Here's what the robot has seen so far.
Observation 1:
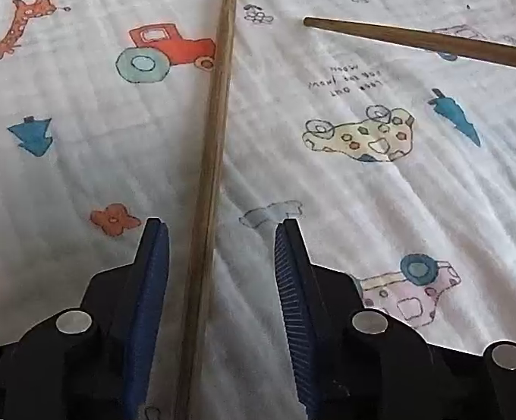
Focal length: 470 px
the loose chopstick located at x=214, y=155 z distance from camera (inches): 6
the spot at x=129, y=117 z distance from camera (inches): 6
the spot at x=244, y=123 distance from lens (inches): 7
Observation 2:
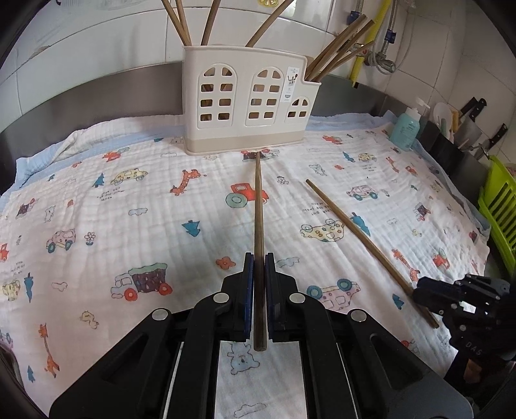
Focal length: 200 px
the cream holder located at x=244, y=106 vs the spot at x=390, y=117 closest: cream holder located at x=244, y=106
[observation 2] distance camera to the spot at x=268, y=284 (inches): 4
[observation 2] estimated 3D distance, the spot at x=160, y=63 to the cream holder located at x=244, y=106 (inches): 7
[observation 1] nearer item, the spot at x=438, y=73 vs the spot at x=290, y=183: spot at x=290, y=183
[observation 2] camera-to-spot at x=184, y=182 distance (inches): 8
